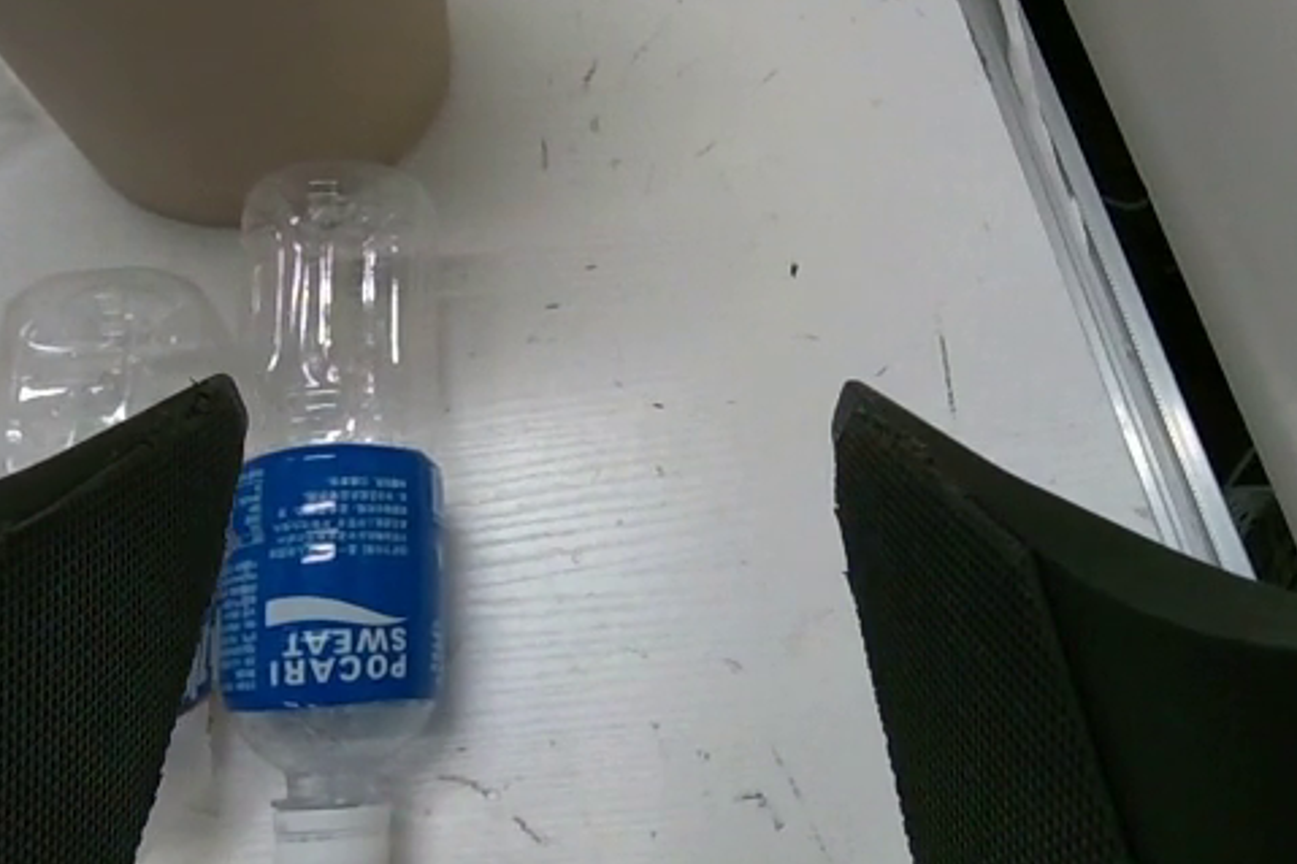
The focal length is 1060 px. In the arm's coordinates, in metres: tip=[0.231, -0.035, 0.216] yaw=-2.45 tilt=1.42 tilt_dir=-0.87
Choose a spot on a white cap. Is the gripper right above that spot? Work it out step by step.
White cap: pixel (328, 851)
Spot straight below the gripper: (576, 676)
Gap right in the image ≈ -0.063 m
Gap up in the image ≈ -0.051 m
Image right, in the arm's axes = (cos(yaw), sin(yaw)) = (cos(-2.45), sin(-2.45)) = (-0.770, -0.638)
Image up, in the arm's axes = (-sin(yaw), cos(yaw)) = (0.638, -0.770)
Move = gap right × image right + gap up × image up = -0.063 × (-0.770, -0.638) + (-0.051) × (0.638, -0.770) = (0.016, 0.079) m
New position = tip + move = (0.231, -0.035) + (0.016, 0.079) = (0.247, 0.044) m
Distance to move = √(0.016² + 0.079²) = 0.081 m
Lined up (within 0.02 m)? 0.081 ≥ 0.02, so no
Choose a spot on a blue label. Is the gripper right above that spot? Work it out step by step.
Blue label: pixel (328, 591)
Spot straight below the gripper: (576, 676)
Gap right in the image ≈ -0.065 m
Gap up in the image ≈ 0.010 m
Image right, in the arm's axes = (cos(yaw), sin(yaw)) = (cos(-2.45), sin(-2.45)) = (-0.770, -0.638)
Image up, in the arm's axes = (-sin(yaw), cos(yaw)) = (0.638, -0.770)
Move = gap right × image right + gap up × image up = -0.065 × (-0.770, -0.638) + 0.010 × (0.638, -0.770) = (0.056, 0.034) m
New position = tip + move = (0.231, -0.035) + (0.056, 0.034) = (0.287, -0.001) m
Distance to move = √(0.056² + 0.034²) = 0.066 m
Lined up (within 0.02 m)? 0.066 ≥ 0.02, so no
